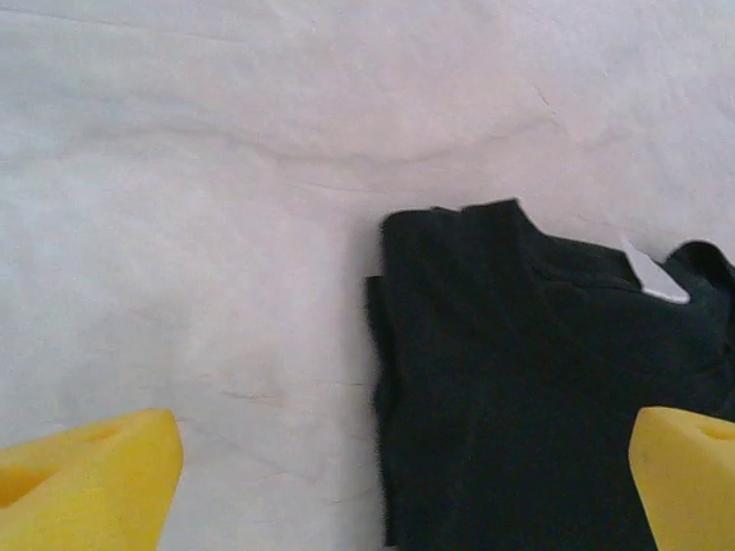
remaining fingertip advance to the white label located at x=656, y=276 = 16.5 centimeters
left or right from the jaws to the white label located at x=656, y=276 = right
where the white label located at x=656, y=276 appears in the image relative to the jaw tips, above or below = above
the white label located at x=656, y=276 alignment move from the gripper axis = 13.6 centimeters right, 6.0 centimeters down
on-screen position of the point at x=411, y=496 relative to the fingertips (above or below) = below
